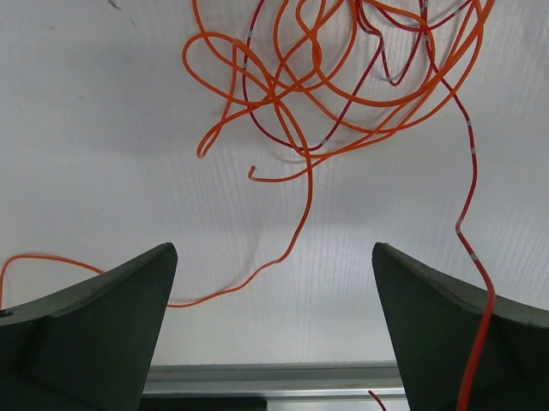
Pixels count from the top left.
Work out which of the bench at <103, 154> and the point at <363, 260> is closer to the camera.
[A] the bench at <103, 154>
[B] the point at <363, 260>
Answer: A
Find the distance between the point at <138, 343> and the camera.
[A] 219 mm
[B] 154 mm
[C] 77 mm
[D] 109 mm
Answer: D
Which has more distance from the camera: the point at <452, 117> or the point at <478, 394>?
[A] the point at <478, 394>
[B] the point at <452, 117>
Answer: B
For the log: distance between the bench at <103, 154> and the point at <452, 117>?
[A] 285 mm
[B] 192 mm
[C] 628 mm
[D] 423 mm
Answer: B
